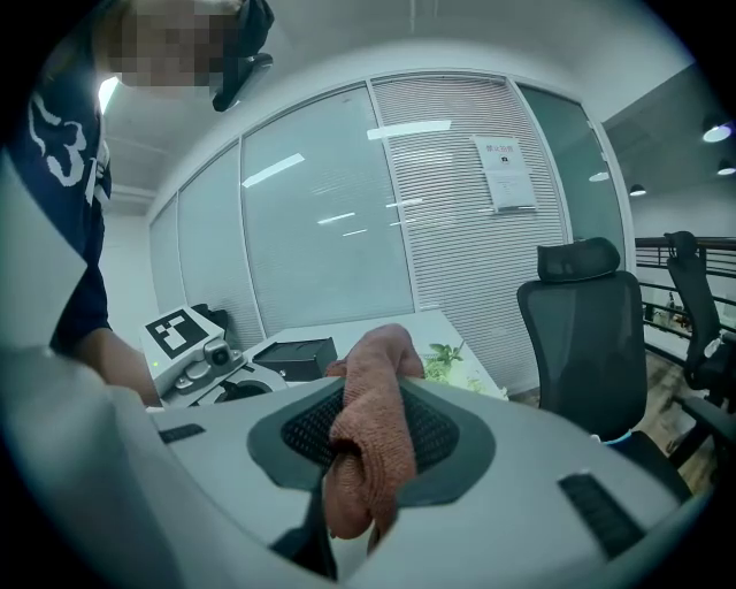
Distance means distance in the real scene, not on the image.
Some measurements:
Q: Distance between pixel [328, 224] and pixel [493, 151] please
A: Roughly 1.108 m.
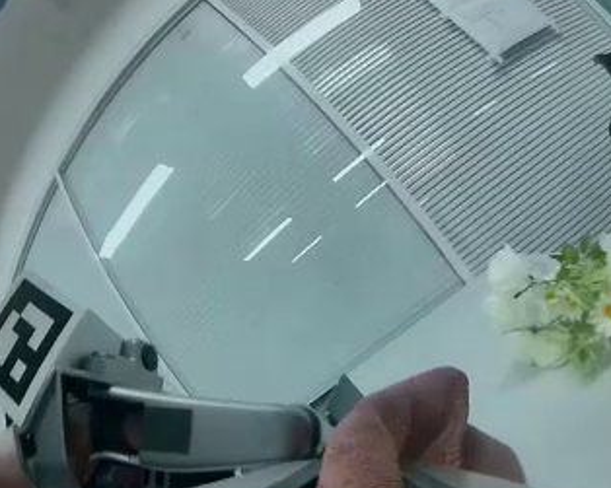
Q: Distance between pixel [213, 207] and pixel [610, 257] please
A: Roughly 1.085 m.
